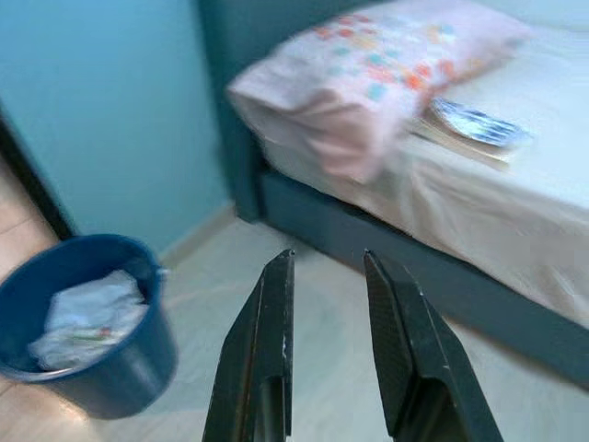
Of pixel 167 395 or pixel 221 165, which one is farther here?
pixel 221 165

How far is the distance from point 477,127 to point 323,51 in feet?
1.036

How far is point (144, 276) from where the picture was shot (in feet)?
2.532

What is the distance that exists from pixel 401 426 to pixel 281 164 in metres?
0.813

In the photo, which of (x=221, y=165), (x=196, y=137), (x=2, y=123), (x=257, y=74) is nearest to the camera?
(x=2, y=123)

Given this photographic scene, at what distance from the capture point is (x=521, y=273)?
0.630 metres

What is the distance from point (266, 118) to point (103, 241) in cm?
41.9

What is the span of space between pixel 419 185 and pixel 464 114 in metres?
0.168

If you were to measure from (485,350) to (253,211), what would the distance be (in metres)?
0.667

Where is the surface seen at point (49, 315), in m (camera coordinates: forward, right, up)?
(0.732, -0.485, -0.194)

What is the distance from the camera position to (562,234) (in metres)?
0.563

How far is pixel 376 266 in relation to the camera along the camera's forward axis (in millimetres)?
97

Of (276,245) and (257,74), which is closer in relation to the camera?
(257,74)

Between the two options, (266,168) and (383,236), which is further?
(266,168)

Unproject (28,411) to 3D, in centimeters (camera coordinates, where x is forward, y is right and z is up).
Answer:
(76.2, -54.4, -39.7)

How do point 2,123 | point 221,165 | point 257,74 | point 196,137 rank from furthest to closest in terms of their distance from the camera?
point 221,165, point 196,137, point 257,74, point 2,123

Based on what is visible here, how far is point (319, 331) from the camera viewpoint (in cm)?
84.8

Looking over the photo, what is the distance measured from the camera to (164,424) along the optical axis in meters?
0.740

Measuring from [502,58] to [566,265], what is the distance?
0.523 m

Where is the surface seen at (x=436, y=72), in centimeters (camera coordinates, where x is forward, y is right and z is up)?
(69.0, 26.2, 26.8)

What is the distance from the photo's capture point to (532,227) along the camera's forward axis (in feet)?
1.916

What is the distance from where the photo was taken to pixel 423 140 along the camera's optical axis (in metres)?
0.670

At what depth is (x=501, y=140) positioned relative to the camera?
0.631m
